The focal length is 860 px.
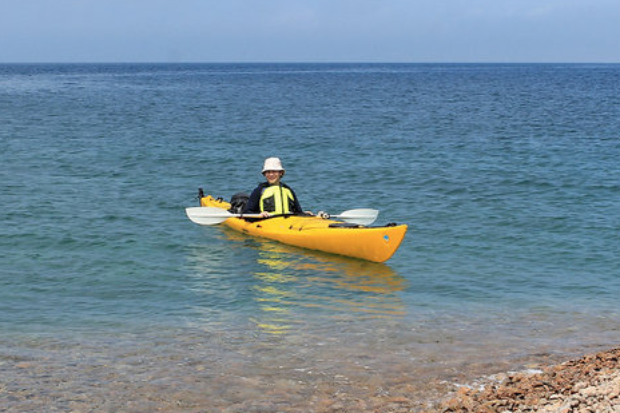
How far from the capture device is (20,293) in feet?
46.0

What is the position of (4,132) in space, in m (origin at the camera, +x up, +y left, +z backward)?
(3.56, 14.79, -41.28)

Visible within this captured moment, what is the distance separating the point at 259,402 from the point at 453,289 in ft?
19.9

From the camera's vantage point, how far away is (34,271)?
1545 centimetres

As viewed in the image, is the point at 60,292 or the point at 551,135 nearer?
the point at 60,292

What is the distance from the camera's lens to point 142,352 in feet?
36.1

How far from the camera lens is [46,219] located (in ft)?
65.8

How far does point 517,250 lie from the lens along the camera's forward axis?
1733cm

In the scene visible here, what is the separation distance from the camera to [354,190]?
80.8ft

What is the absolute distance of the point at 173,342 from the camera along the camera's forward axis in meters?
11.4

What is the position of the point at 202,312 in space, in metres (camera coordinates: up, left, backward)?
(-1.59, 1.63, -13.09)

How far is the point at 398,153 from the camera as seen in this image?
108ft

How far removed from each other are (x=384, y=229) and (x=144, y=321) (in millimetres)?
5133

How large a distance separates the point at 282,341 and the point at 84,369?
2601 millimetres

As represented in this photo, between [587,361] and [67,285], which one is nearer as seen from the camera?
[587,361]

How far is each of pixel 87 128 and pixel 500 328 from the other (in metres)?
35.4

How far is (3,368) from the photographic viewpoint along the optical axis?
33.8ft

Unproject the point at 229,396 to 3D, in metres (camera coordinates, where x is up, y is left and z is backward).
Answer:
(-2.05, 0.88, -9.44)

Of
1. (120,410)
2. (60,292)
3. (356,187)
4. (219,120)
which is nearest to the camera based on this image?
(120,410)

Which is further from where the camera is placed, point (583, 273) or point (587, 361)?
point (583, 273)

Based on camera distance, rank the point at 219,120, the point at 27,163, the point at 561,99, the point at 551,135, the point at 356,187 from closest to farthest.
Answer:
the point at 356,187 → the point at 27,163 → the point at 551,135 → the point at 219,120 → the point at 561,99

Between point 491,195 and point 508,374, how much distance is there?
13769 mm

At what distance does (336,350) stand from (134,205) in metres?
12.4
